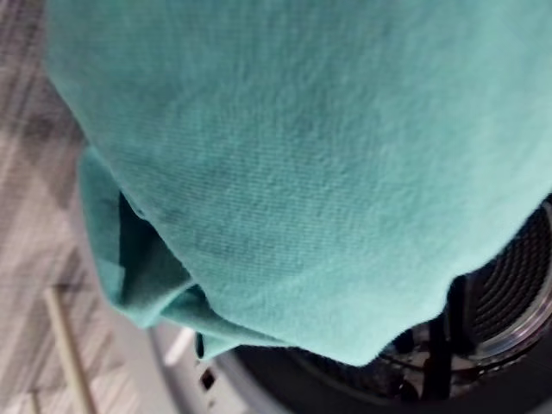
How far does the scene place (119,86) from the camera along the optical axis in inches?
2.38

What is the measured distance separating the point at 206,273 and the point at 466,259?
73mm

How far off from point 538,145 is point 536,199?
0.02 metres

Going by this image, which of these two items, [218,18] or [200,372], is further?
[200,372]

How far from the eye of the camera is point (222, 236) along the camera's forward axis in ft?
0.21

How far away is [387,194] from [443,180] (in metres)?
0.01

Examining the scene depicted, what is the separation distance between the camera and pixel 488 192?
2.68 inches

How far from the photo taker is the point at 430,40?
51 millimetres

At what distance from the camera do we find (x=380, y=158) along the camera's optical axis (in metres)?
0.06

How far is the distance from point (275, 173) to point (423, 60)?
38mm

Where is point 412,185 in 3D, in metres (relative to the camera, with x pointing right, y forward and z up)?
(0.031, 0.063, 0.007)

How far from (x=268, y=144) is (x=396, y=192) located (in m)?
0.03

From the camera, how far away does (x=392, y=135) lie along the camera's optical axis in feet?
0.19

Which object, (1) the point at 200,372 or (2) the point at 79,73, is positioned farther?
(1) the point at 200,372

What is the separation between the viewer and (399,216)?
6.7 cm

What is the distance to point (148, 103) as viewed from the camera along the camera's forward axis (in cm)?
6.1

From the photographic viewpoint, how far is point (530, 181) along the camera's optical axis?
6.8cm

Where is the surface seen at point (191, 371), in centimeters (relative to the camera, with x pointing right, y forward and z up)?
(-7.9, 22.6, -13.5)

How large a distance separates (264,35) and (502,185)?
0.226 feet

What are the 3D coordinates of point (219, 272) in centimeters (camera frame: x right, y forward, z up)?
(-1.7, 6.9, -1.5)

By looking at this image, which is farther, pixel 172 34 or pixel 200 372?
pixel 200 372
